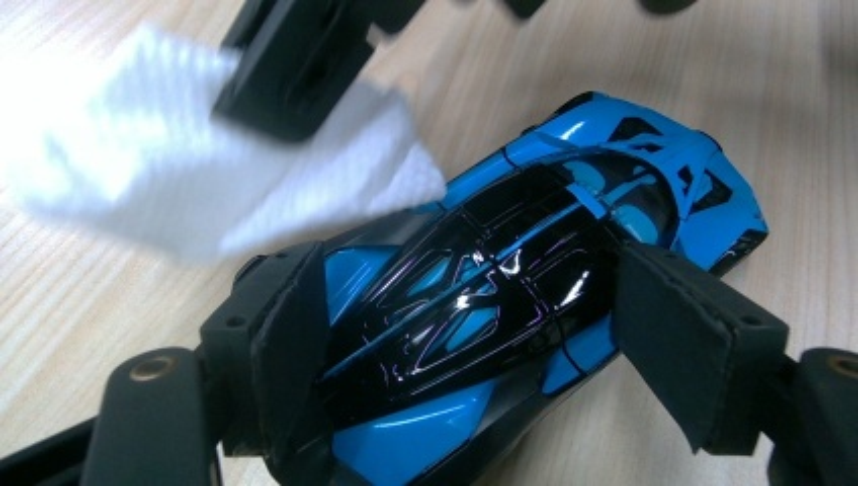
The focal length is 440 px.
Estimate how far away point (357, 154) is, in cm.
10.6
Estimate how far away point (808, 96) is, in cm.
16.6
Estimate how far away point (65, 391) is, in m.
0.12
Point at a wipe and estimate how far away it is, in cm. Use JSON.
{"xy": [130, 165], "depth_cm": 9.7}
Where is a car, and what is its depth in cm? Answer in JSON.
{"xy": [472, 280], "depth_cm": 8.8}
